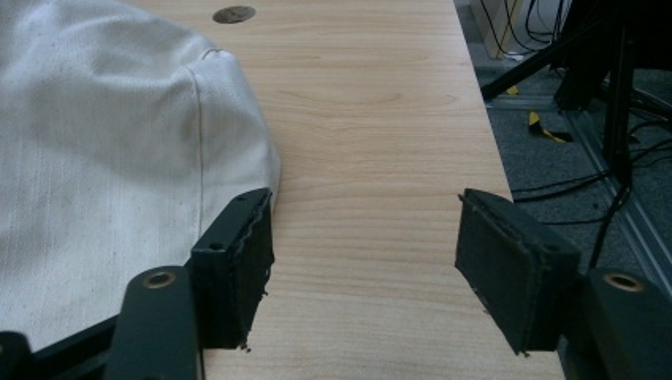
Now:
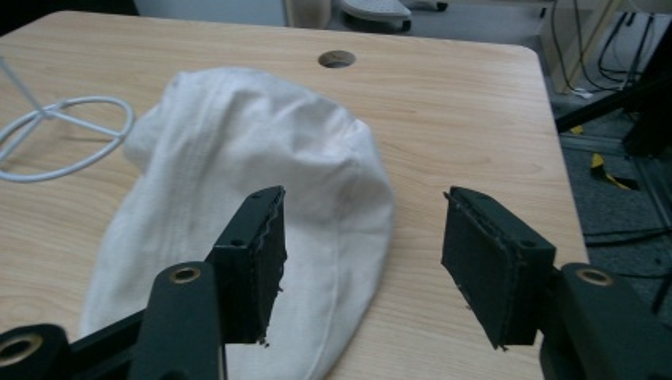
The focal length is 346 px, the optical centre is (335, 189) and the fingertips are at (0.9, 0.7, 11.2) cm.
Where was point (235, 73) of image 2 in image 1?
out of view
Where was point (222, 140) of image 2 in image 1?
out of view
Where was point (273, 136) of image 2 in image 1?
[61, 53]
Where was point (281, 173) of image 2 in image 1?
[87, 106]
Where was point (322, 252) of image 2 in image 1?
[177, 212]
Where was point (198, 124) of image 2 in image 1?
out of view
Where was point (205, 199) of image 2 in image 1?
out of view
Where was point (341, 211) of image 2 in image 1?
[199, 158]
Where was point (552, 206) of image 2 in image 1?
[468, 135]
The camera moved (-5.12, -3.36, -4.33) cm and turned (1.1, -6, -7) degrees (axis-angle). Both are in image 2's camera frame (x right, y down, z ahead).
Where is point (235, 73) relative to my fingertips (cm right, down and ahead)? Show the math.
Match in image 1: out of view, so can't triangulate
Depth by eye ≈ 19.9 cm
Right of the camera = (x - centre x) * depth / focal length = (235 - 335) * 19.9 / 346 = -5.8 cm
Down from the camera = (y - centre y) * depth / focal length = (73 - 189) * 19.9 / 346 = -6.7 cm
Offset = (right, down, depth) - fingertips = (-5.8, -6.7, 19.9) - (0.9, 0.7, 11.2) = (-6.7, -7.4, 8.7) cm
Between the fingers? no
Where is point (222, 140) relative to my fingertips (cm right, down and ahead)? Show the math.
Match in image 1: out of view, so can't triangulate
Depth by eye ≈ 18.9 cm
Right of the camera = (x - centre x) * depth / focal length = (222 - 335) * 18.9 / 346 = -6.2 cm
Down from the camera = (y - centre y) * depth / focal length = (140 - 189) * 18.9 / 346 = -2.7 cm
Offset = (right, down, depth) - fingertips = (-6.2, -2.7, 18.9) - (0.9, 0.7, 11.2) = (-7.1, -3.4, 7.7) cm
Between the fingers? no
